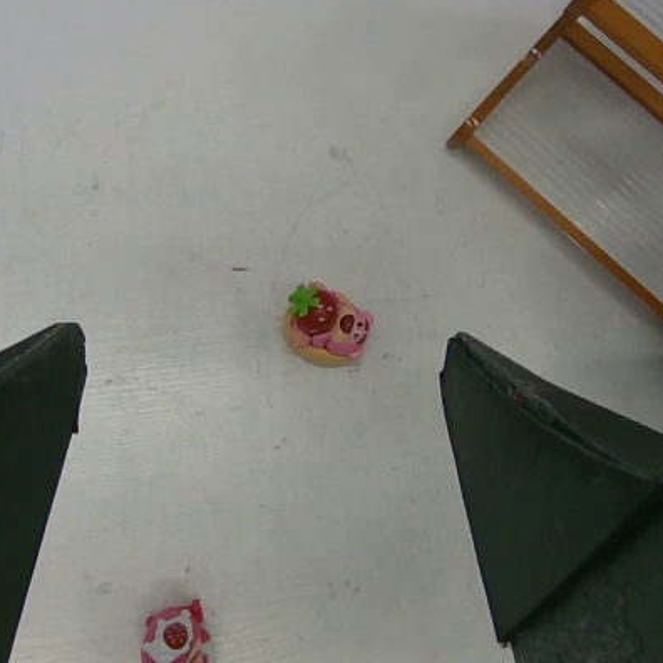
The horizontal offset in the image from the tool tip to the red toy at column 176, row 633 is 5.4cm left.
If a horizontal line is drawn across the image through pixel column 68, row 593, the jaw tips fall above it.
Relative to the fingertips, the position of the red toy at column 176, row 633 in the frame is lower.
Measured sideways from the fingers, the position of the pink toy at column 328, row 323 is 3.4cm right.
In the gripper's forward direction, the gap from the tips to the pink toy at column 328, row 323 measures 17.4cm.
